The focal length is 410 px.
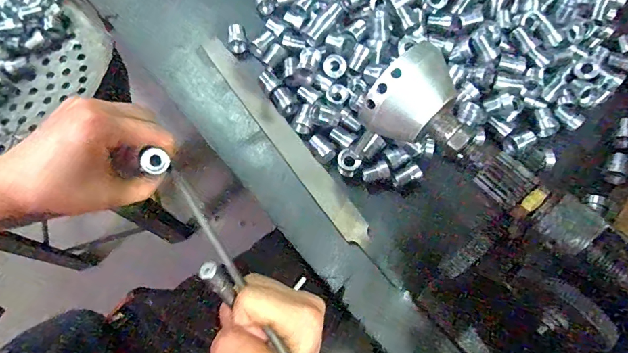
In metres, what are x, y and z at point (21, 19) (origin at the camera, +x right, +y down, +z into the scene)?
(-0.345, -0.185, 0.477)

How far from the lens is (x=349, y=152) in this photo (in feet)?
1.168

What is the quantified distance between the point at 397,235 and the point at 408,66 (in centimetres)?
18.6

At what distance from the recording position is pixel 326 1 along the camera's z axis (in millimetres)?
407

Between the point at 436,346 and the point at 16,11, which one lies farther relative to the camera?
the point at 16,11

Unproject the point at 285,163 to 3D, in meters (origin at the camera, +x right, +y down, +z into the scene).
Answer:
(-0.026, -0.012, 0.374)

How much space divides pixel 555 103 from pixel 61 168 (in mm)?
414

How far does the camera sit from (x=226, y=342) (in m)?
0.237

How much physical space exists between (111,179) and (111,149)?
2.4 cm

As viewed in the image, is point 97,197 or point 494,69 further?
point 494,69

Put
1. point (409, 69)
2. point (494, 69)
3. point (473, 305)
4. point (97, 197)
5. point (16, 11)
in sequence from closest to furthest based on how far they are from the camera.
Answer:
1. point (409, 69)
2. point (97, 197)
3. point (473, 305)
4. point (494, 69)
5. point (16, 11)

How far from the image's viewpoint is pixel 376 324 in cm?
33.2

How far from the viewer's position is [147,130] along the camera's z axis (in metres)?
0.301

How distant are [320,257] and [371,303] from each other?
0.186ft

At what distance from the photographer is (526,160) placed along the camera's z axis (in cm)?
36.1

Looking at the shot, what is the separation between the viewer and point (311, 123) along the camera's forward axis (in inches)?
14.63

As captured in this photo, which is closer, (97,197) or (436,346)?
(97,197)

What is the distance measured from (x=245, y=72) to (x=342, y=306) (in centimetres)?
24.0

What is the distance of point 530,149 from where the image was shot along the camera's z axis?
363 mm

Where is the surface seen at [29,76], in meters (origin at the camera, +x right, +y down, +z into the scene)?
(-0.335, -0.118, 0.477)

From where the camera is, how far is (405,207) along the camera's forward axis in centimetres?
35.0

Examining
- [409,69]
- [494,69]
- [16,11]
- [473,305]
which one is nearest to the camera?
[409,69]
